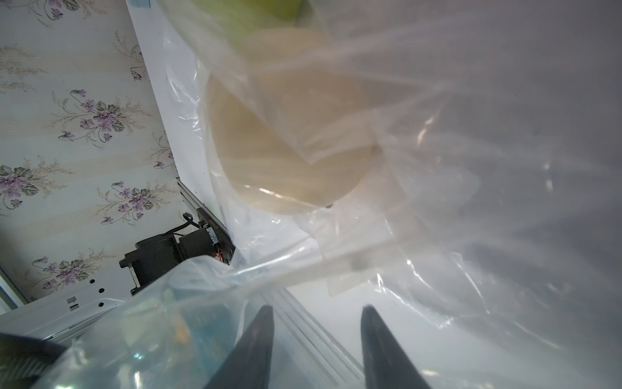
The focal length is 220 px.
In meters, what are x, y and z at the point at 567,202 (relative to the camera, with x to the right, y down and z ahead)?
(0.081, 0.003, 0.069)

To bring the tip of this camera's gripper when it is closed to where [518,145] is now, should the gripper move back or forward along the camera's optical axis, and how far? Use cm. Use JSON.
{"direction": "back", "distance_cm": 2.2}

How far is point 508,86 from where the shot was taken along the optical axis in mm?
70

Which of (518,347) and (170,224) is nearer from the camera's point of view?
(518,347)

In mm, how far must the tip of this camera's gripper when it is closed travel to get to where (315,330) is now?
162

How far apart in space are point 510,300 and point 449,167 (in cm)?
5.8

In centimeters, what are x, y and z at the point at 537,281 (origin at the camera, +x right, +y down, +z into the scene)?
(8.5, 3.1, 8.2)

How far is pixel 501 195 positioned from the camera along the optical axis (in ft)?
0.27

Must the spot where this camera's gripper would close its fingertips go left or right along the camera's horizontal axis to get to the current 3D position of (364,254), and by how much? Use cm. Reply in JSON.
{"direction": "right", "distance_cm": 3.5}

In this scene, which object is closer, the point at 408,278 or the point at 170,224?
the point at 408,278

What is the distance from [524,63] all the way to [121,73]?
753 mm

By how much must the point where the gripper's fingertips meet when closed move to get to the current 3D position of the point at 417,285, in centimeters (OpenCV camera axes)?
(5.9, -0.2, 2.9)

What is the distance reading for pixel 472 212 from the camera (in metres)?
0.09

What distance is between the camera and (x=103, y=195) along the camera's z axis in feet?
1.86

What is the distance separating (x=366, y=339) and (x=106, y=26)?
2.514 ft

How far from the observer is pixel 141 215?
0.64m

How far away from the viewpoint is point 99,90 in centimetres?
52.0

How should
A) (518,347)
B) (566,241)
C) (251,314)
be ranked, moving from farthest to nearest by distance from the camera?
(251,314) > (518,347) > (566,241)

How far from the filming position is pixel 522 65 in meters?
0.07

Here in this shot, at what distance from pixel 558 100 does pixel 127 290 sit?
18.94 inches

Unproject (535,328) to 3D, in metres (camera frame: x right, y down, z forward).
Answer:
(0.090, 0.051, 0.087)

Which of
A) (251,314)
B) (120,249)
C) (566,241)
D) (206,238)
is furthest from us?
(120,249)

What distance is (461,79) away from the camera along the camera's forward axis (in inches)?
3.07

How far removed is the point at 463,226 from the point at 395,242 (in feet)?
0.12

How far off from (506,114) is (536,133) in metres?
0.01

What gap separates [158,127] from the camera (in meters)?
0.61

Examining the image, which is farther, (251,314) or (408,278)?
(251,314)
